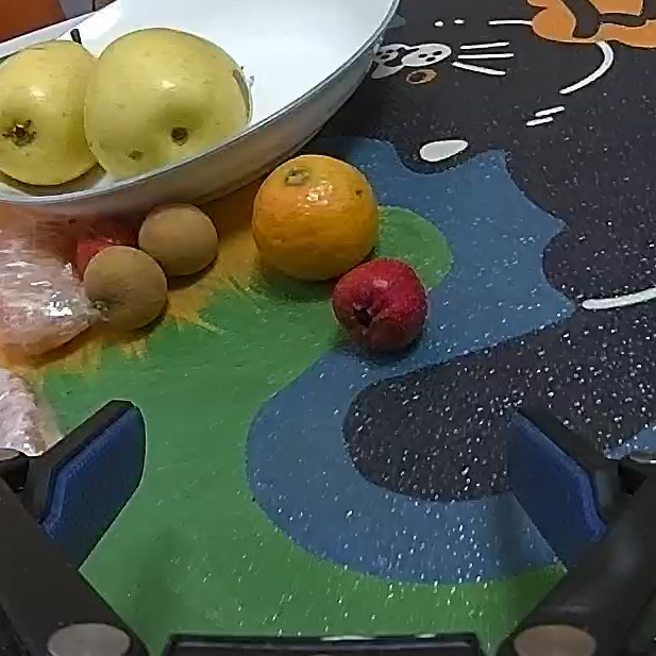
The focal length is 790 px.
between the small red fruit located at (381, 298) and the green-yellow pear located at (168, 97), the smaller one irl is the small red fruit.
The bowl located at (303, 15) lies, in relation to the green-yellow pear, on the right side of it in the image.
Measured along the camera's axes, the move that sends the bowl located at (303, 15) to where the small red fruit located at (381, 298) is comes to 25 millimetres right, 119 millimetres down and 164 millimetres back.
